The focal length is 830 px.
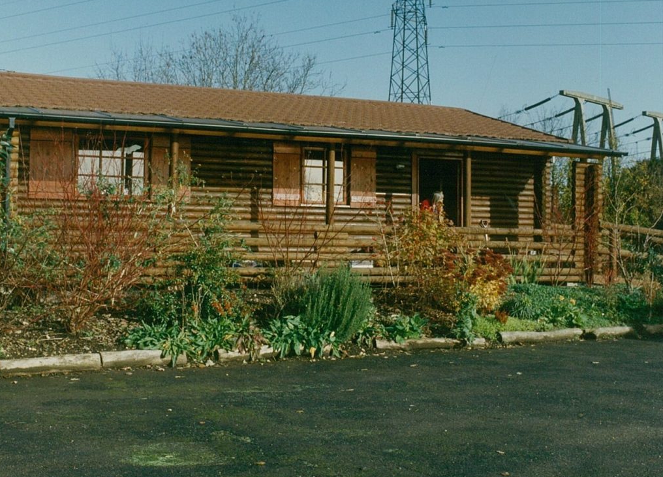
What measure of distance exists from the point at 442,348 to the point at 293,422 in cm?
468

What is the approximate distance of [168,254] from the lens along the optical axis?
33.5 feet

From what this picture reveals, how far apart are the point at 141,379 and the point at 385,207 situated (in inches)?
239

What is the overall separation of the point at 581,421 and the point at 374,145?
11517 millimetres

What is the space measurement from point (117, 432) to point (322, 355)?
4.17 meters

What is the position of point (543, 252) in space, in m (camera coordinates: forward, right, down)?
(15.17, 3.85, 0.25)

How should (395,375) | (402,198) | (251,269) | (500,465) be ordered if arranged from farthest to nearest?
(402,198) → (251,269) → (395,375) → (500,465)

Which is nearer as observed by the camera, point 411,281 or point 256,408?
point 256,408

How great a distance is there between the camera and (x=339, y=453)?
558 centimetres

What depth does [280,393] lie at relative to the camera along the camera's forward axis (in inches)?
302

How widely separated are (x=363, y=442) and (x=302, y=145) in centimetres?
1234

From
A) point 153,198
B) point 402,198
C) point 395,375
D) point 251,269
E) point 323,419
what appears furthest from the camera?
point 402,198

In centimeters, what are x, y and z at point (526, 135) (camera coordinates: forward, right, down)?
(1918, 449, -238)

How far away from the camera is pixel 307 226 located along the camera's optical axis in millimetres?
15193

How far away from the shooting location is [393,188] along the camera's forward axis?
61.5 feet

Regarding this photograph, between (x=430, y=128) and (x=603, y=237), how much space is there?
14.5 ft

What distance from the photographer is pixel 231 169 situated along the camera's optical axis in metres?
17.3

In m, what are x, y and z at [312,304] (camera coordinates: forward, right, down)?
(10.36, -0.23, 0.82)

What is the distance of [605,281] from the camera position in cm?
1562

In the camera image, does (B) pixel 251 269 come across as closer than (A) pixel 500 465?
No

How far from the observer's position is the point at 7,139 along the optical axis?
36.7ft

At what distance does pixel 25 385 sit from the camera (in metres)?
7.85

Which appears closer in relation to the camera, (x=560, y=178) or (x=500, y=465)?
(x=500, y=465)
